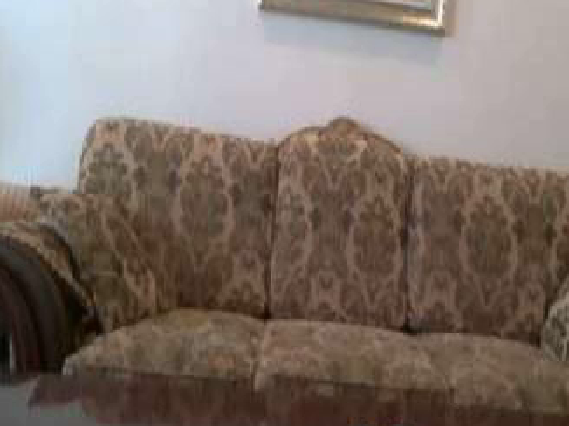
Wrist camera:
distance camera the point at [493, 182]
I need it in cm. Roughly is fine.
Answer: 224
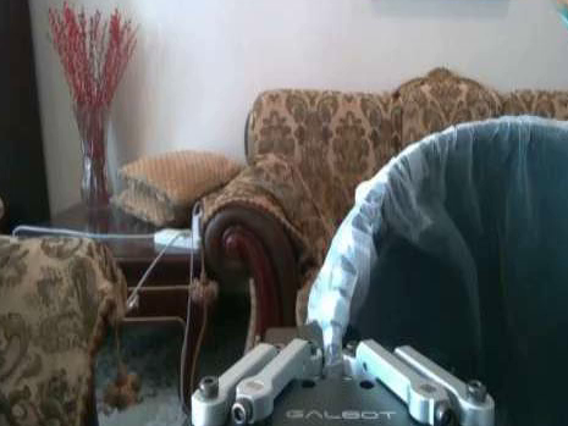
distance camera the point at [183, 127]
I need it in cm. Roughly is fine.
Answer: 224
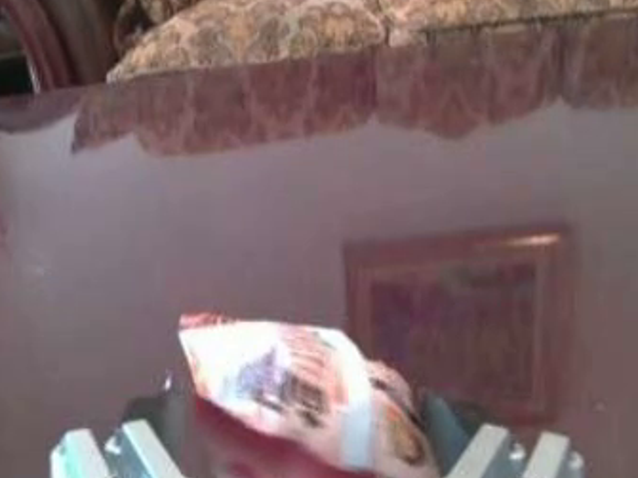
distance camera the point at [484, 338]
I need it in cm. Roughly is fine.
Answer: 32
